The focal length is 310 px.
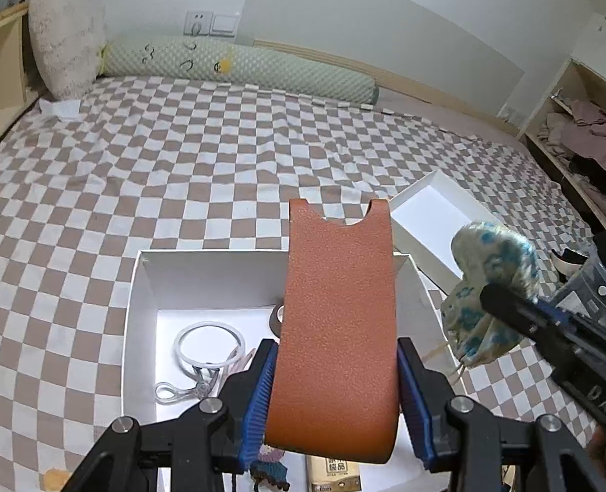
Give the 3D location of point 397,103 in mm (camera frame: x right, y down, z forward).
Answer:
(325, -519, 985)

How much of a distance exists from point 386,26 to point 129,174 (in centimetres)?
92.5

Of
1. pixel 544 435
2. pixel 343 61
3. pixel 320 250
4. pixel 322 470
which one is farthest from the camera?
pixel 343 61

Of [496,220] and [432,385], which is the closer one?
[432,385]

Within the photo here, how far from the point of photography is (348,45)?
886 millimetres

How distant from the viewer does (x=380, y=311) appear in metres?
0.107

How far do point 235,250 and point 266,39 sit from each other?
0.869 metres

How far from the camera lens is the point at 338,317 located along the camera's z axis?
0.344ft

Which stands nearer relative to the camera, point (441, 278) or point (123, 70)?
point (441, 278)

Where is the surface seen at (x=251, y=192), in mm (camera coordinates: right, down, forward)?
(-89, -91, 516)

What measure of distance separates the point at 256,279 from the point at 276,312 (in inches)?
2.06

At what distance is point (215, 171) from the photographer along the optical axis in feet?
1.755

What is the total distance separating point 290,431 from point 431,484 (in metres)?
0.246

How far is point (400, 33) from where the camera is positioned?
85.1 cm

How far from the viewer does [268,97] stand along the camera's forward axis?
774 mm

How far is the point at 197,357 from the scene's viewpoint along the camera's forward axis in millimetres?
328

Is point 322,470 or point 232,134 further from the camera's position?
point 232,134

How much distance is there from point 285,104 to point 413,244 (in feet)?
1.728

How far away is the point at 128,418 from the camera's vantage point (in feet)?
0.219

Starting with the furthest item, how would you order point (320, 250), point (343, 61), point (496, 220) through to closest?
point (343, 61) > point (496, 220) > point (320, 250)

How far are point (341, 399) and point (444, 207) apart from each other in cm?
65.8

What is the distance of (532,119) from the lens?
1.137 m

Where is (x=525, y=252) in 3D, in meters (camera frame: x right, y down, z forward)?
(0.111, 0.001, 0.125)
